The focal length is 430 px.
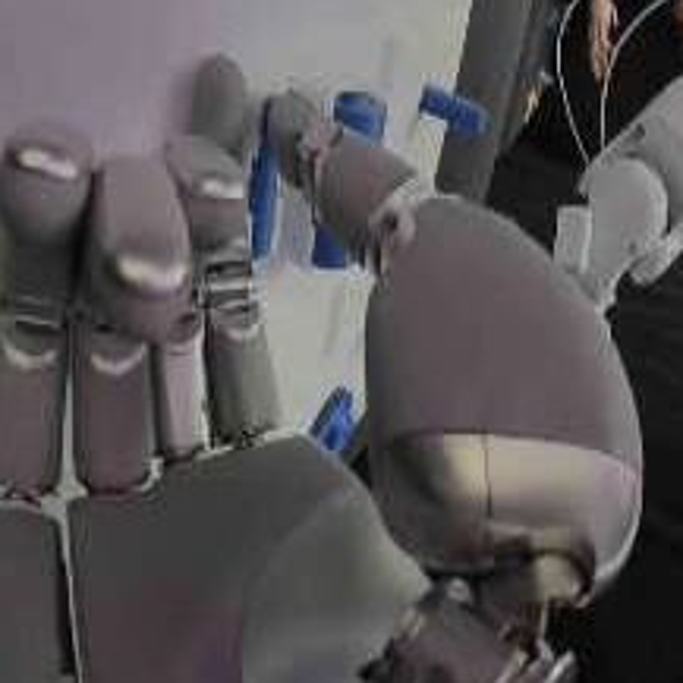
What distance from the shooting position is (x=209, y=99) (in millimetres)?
116

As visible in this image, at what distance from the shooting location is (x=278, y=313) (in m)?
0.218

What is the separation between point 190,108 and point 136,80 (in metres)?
0.022

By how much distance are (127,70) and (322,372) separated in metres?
0.239

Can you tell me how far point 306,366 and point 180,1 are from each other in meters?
0.210

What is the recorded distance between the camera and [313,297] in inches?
9.72

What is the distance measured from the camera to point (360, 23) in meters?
0.171

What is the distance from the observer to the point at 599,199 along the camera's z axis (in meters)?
0.381

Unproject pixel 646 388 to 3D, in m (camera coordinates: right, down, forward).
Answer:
(1.127, 0.204, 1.407)

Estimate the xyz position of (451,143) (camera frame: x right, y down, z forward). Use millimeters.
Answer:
(111, -149, 390)

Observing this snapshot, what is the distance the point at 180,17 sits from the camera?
0.097 m

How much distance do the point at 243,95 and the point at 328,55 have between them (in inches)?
2.27

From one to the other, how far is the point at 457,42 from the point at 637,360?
64.52 inches

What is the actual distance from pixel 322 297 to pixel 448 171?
232 mm

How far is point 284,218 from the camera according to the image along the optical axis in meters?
0.184

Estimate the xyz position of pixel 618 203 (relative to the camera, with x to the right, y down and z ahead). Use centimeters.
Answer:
(27.5, -9.1, 36.5)

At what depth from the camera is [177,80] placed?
10.6 centimetres

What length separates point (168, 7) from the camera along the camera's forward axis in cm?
9.2
